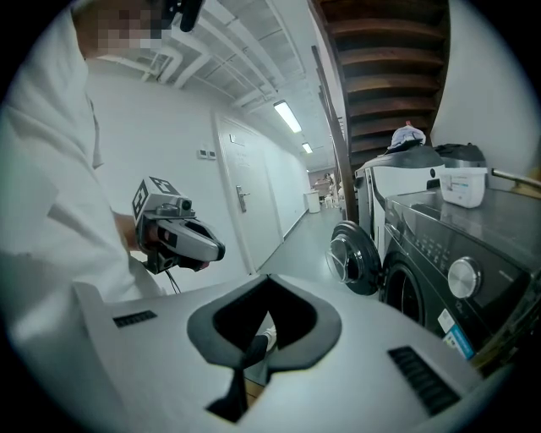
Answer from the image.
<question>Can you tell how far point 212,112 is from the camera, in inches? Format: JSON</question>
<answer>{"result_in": 45.9}</answer>
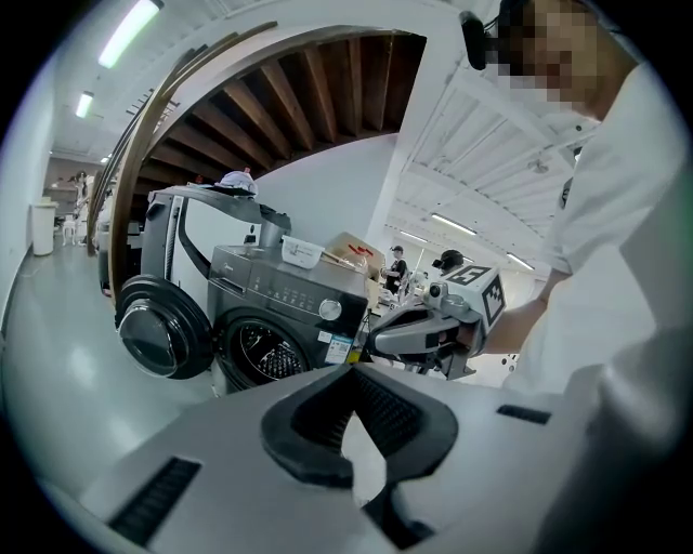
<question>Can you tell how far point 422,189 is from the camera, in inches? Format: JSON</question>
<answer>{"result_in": 98.0}</answer>
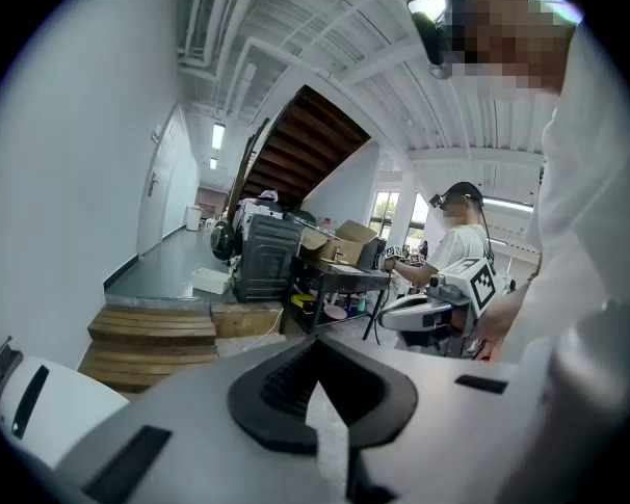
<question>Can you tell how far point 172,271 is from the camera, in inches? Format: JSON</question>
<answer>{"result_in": 56.4}</answer>
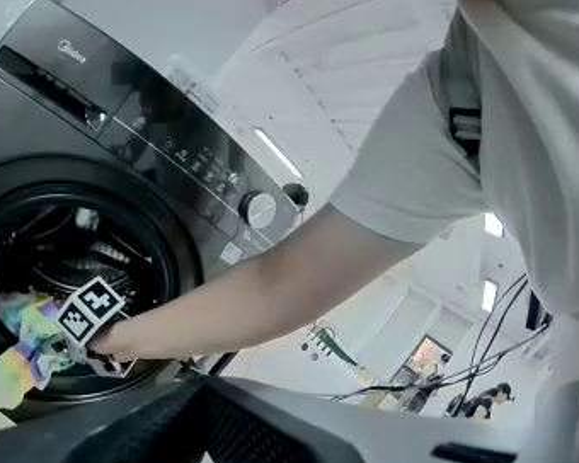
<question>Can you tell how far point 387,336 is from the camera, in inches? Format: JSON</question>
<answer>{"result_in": 147.3}</answer>
